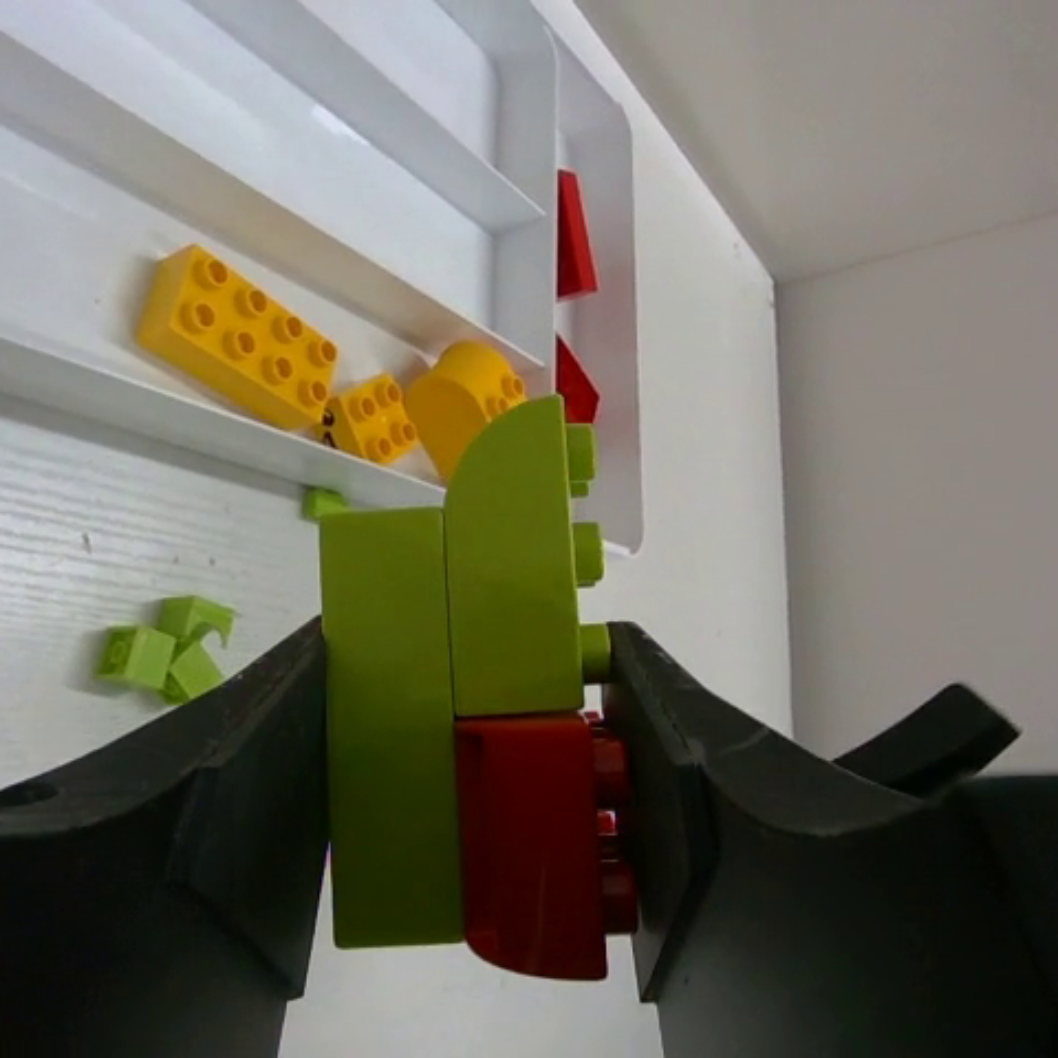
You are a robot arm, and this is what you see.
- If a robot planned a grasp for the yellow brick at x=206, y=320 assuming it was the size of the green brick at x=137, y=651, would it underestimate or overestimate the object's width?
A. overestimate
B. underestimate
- B. underestimate
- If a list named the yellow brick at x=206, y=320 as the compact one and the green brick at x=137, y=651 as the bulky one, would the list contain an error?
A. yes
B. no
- A. yes
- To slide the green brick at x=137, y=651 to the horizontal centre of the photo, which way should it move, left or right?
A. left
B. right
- B. right
